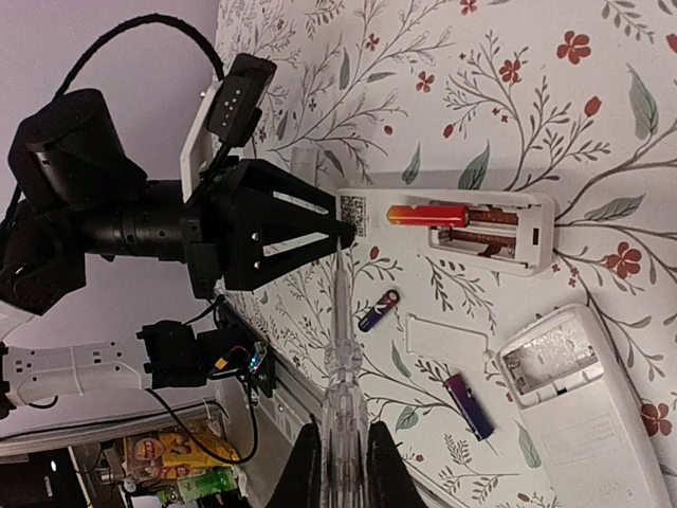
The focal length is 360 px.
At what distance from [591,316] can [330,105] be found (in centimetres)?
23.7

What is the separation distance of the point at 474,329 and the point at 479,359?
0.057ft

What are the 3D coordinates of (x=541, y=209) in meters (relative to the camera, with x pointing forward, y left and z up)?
(0.138, -0.086, 0.018)

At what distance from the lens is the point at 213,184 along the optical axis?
0.216m

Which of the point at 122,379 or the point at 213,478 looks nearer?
the point at 122,379

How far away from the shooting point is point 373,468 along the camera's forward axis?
65mm

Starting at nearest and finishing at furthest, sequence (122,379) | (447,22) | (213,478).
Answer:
1. (447,22)
2. (122,379)
3. (213,478)

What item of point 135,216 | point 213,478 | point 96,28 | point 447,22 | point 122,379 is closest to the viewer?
point 447,22

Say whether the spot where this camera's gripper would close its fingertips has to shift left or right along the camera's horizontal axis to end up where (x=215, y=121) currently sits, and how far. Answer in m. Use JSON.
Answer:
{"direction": "left", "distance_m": 0.073}

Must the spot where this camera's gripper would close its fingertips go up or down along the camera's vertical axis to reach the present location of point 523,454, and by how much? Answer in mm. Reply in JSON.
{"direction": "down", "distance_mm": 61}

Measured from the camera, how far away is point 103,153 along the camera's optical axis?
17.6 centimetres

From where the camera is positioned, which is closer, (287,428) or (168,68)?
(287,428)

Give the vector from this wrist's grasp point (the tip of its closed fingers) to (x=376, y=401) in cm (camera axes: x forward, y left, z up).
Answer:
(17.6, -2.7, -6.6)

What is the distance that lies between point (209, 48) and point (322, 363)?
0.927 feet

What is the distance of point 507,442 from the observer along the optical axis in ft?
0.561

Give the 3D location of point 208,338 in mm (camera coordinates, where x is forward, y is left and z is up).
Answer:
(464, 180, -118)

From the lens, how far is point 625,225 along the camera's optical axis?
0.117 metres

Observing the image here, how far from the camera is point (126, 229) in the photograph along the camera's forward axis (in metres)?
0.214

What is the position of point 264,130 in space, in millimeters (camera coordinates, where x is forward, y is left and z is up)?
(379, 83, 134)

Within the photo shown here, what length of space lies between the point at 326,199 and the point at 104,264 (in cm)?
51.9

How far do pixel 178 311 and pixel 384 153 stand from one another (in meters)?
0.576

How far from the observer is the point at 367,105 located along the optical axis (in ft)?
0.786

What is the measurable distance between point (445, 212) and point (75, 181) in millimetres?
208

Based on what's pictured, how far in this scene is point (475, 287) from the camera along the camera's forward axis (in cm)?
18.5

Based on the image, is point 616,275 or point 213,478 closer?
point 616,275

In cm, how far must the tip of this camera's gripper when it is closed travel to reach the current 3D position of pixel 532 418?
10.4

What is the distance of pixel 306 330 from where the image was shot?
348 millimetres
